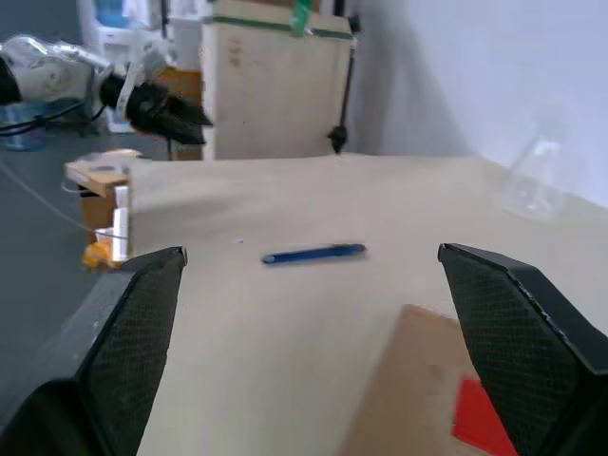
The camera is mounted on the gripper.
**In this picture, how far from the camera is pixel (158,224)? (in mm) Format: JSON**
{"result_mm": 440}

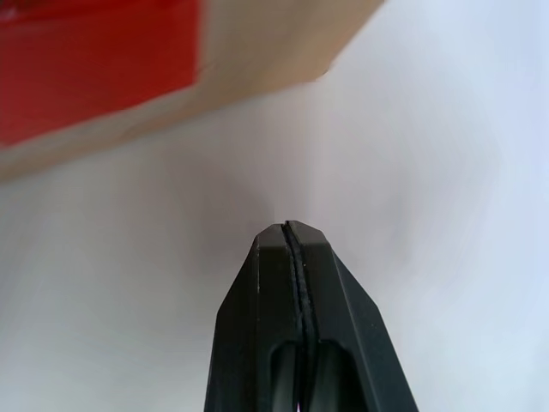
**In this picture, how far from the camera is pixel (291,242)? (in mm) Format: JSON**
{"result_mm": 78}

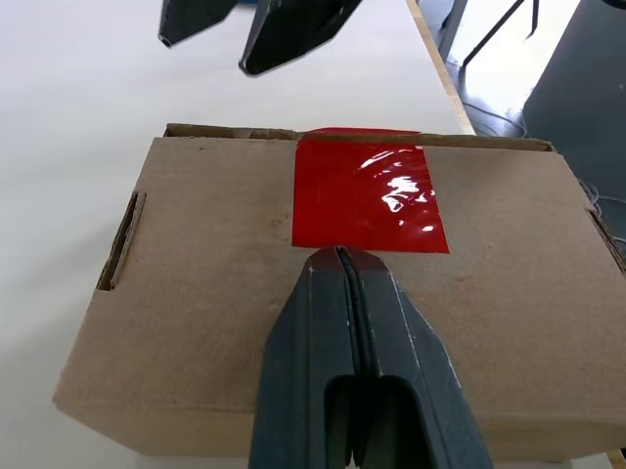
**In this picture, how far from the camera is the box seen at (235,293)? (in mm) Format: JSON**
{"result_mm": 97}

